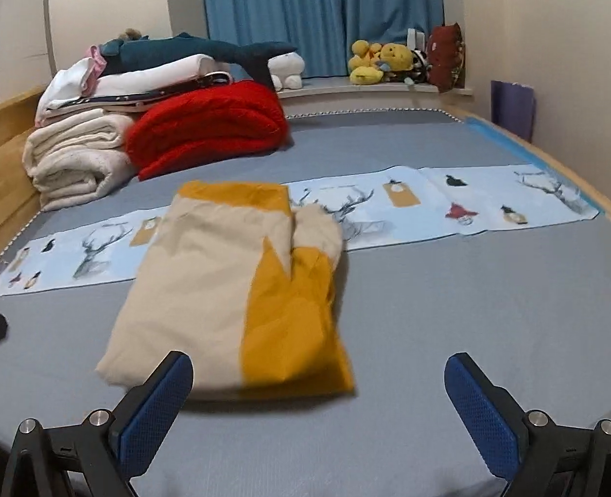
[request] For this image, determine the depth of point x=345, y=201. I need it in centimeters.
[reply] Roughly 63.6 centimeters.
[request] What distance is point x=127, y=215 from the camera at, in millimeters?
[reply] Roughly 747 millimeters.
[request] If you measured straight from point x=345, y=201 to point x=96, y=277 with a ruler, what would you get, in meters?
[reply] Roughly 0.566 meters.
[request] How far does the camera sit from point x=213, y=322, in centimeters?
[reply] Roughly 30.3 centimeters.
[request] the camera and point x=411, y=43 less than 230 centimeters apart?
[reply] Yep.
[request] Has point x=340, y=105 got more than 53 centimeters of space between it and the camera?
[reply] Yep.
